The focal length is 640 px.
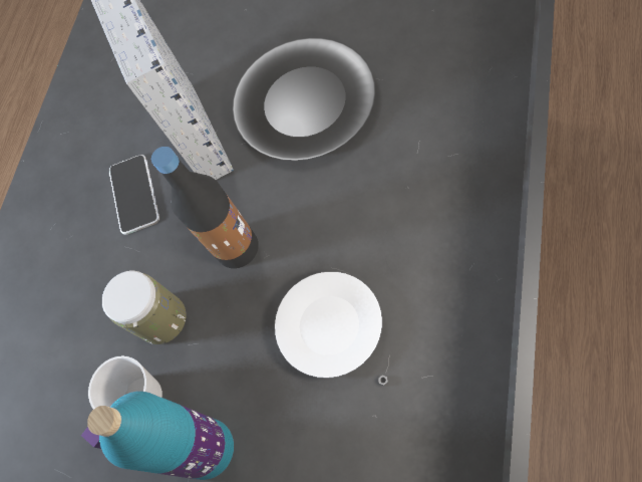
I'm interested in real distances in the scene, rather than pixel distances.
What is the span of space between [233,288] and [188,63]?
48.9cm

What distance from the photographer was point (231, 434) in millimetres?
957

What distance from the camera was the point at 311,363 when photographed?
3.167 ft

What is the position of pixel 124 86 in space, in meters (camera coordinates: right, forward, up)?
(-0.388, 1.270, 0.304)

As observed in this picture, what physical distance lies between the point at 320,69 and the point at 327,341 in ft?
1.691

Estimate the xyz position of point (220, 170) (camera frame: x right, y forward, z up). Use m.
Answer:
(-0.177, 1.124, 0.124)

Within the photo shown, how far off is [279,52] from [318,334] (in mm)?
551

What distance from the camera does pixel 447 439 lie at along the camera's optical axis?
896 millimetres

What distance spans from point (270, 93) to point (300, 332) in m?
0.462

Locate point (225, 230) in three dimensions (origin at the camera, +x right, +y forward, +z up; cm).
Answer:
(-14.2, 94.9, 1.6)

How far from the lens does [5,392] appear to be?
3.473 feet

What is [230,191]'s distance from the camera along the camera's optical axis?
3.697 feet

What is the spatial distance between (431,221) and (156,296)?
444mm

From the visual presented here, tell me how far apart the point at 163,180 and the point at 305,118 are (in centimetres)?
28.1

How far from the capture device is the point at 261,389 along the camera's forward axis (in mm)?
977

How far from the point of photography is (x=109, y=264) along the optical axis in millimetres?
1116

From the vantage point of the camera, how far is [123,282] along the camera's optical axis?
0.949 meters

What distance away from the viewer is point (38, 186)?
1214 mm
